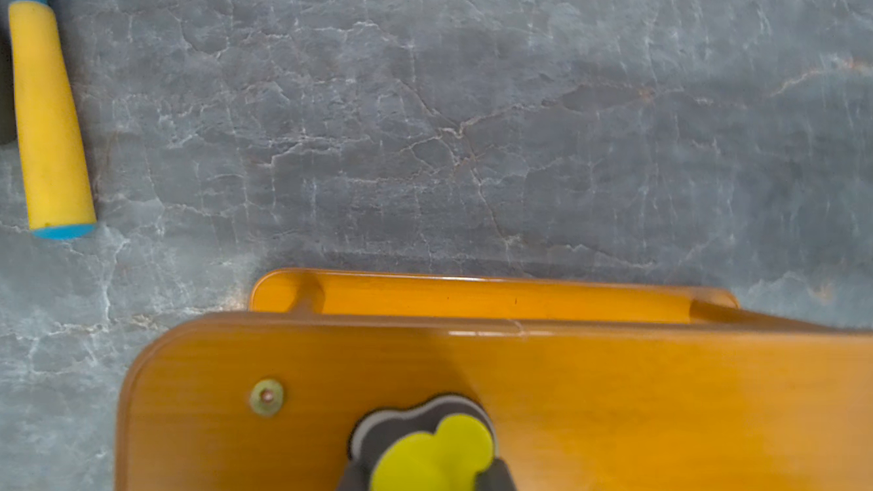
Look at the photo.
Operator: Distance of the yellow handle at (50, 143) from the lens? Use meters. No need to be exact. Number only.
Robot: 0.20
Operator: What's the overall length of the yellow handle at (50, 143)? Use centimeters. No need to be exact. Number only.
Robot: 10
